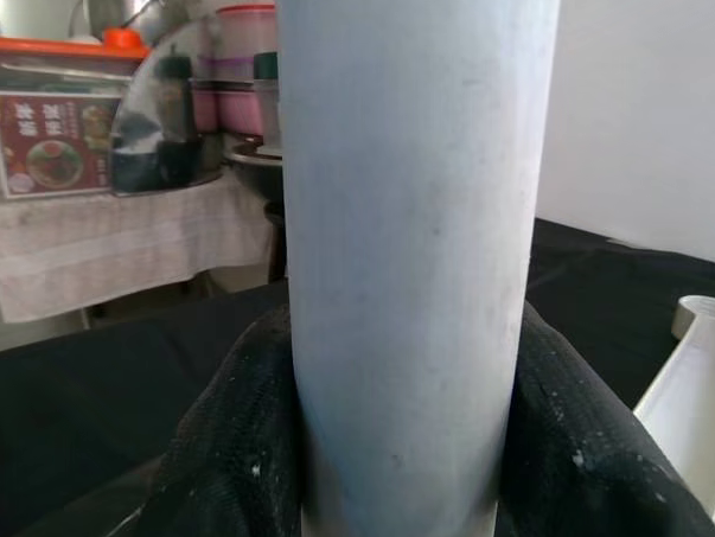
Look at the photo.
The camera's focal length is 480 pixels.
**Estimate the distance that separates the surface at [669, 339] and the surface at [265, 358].
[a] 28.3 centimetres
[b] 92.8 centimetres
[c] 51.3 centimetres**
[c]

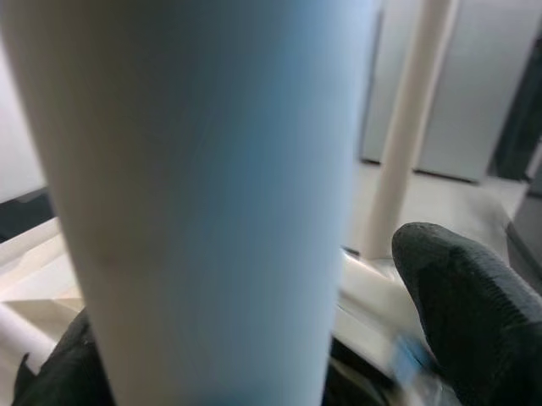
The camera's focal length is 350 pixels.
**Estimate the distance that separates the surface at [397, 136] and the surface at [273, 158].
[a] 13.3 centimetres
[b] 22.4 centimetres
[c] 37.6 centimetres**
[c]

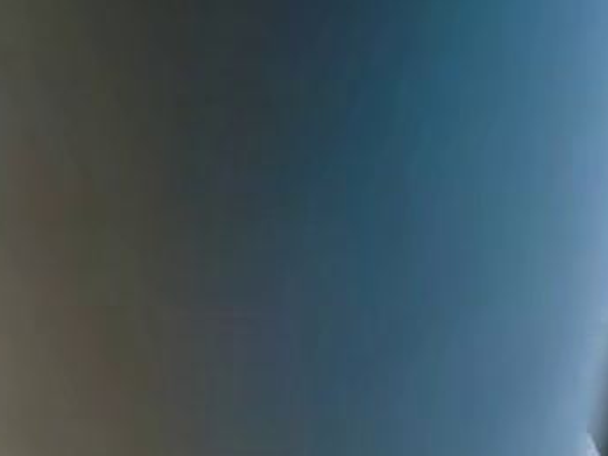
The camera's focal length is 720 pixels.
**Estimate the distance that separates the surface at [561, 317] and the surface at [375, 273]. In centimeters, please.**
1.8 centimetres

